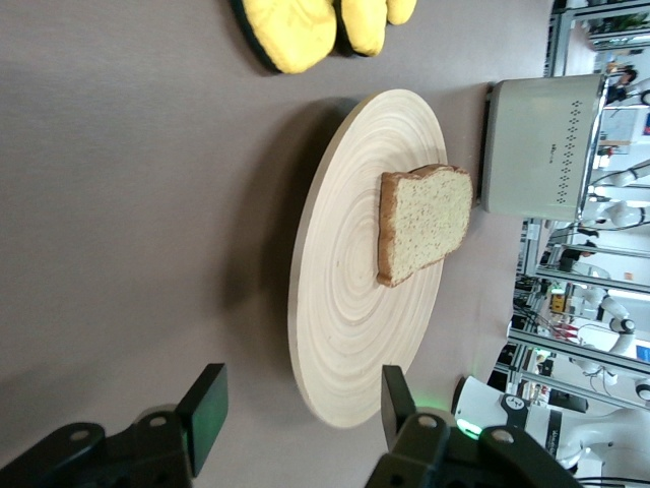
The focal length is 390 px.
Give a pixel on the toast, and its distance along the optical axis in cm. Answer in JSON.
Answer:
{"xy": [420, 225], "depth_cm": 41.1}

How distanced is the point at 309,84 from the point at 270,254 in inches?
5.12

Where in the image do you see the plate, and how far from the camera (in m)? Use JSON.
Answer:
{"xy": [345, 304], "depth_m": 0.365}

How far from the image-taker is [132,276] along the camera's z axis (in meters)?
0.201

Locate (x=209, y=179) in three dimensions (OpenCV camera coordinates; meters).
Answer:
(-0.070, -0.041, 0.232)

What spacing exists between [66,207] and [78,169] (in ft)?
0.058

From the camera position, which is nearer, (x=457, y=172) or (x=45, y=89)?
(x=45, y=89)

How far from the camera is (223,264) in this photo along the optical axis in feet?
0.827

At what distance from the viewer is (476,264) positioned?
86.4 cm

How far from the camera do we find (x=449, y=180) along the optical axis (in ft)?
1.379

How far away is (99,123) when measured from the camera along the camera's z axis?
0.578ft

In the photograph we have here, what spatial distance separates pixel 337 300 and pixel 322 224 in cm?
8.6

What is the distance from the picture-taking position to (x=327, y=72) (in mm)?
311

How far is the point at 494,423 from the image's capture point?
0.844 metres

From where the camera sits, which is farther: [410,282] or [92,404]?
[410,282]

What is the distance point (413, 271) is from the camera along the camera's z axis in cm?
42.4

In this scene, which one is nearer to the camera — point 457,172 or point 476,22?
point 457,172

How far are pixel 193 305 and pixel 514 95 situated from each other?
0.677 metres

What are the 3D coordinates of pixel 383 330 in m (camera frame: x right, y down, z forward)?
(0.059, 0.089, 0.425)
